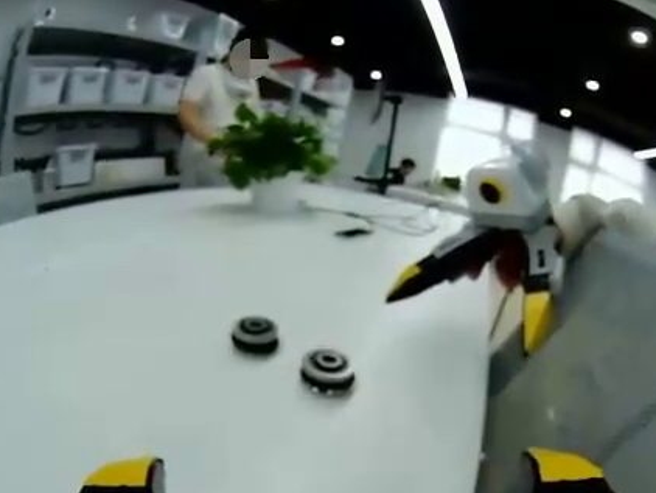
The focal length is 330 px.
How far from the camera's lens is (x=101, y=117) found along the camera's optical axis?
1866 mm

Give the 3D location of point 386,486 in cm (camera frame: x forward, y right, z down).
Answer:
(15.4, 3.4, 13.9)

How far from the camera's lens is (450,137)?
489.1cm

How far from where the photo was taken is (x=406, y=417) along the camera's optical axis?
21.6 centimetres

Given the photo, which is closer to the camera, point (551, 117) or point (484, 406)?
point (484, 406)

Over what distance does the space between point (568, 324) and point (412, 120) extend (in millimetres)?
5458

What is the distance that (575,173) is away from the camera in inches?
158.52

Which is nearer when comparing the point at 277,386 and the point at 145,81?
the point at 277,386

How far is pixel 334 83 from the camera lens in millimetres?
4371

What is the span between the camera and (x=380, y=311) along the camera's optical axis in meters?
0.392

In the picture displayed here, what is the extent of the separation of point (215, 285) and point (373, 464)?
11.96 inches

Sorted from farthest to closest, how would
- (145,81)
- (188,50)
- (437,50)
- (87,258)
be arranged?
(437,50) > (188,50) > (145,81) > (87,258)

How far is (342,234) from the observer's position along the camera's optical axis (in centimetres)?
75.6

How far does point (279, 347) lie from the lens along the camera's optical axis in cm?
28.8

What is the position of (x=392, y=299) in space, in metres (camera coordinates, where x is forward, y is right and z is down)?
(0.330, 0.066, 0.053)

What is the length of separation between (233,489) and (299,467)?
0.042m

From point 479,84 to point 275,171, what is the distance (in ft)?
16.943

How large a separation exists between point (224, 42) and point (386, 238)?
8.710ft

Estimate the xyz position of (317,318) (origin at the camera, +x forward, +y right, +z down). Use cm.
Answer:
(35.6, -1.1, 7.8)

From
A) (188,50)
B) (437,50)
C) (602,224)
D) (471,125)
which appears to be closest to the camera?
(602,224)

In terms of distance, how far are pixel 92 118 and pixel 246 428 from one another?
2585mm

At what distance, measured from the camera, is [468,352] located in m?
0.322

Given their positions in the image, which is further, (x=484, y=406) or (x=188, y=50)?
(x=188, y=50)
